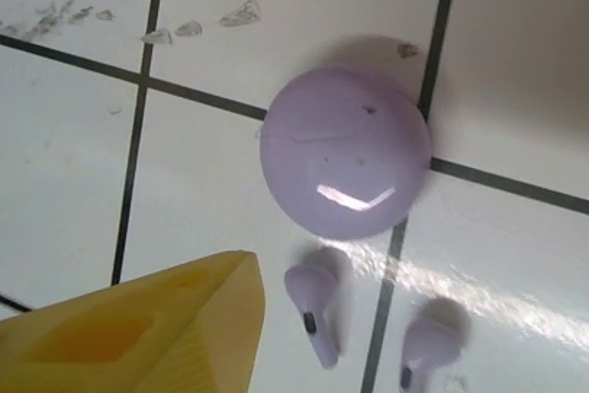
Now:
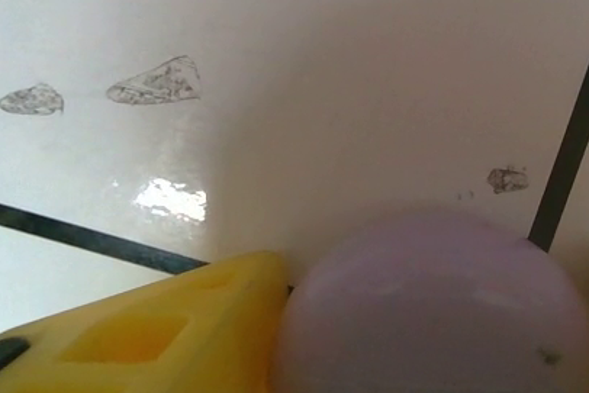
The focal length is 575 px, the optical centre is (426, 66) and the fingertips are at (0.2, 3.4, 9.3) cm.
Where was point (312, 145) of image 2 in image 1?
[311, 41]
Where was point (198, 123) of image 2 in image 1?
[260, 34]
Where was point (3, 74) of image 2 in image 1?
[176, 17]
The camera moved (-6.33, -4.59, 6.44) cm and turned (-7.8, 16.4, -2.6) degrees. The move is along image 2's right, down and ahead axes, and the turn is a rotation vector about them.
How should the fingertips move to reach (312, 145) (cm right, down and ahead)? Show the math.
Same point in image 1: (311, 41)
Lens distortion: small
With the camera's turn undone = (311, 41) rotated by (7.8, -16.4, 2.6) degrees = (123, -56)
Disparity in y = -56 - 145 = -201 px
Pixels from centre = -56 - 66 = -122 px
Depth = (focal length * move down - pixels from centre * move ahead) / disparity = (575 * (-4.59) - (-122) * 6.44) / (-201) = (-2639.25 - (-785.68)) / (-201) = -1853.57 / (-201) = 9.2 cm
Right of the camera = (x - centre x) * depth / focal length = (312 - 426) * 9.2 / 575 = -1.8 cm
Down from the camera = (y - centre y) * depth / focal length = (145 - 66) * 9.2 / 575 = 1.3 cm
Offset = (right, down, depth) - fingertips = (-1.8, 1.3, 9.2) - (0.2, 3.4, 9.3) = (-2.0, -2.1, -0.1) cm
Would closing now pinch that exact spot? no
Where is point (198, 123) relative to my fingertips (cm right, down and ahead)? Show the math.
Same point in image 1: (260, 34)
Lens distortion: small
With the camera's turn undone = (260, 34) rotated by (7.8, -16.4, 2.6) degrees = (58, -69)
Disparity in y = -69 - 123 = -192 px
Pixels from centre = -69 - 66 = -135 px
Depth = (focal length * move down - pixels from centre * move ahead) / disparity = (575 * (-4.59) - (-135) * 6.44) / (-192) = (-2639.25 - (-869.4)) / (-192) = -1769.85 / (-192) = 9.2 cm
Right of the camera = (x - centre x) * depth / focal length = (198 - 426) * 9.2 / 575 = -3.6 cm
Down from the camera = (y - centre y) * depth / focal length = (123 - 66) * 9.2 / 575 = 0.9 cm
Offset = (right, down, depth) - fingertips = (-3.6, 0.9, 9.2) - (0.2, 3.4, 9.3) = (-3.8, -2.5, -0.1) cm
Would closing now pinch that exact spot? no
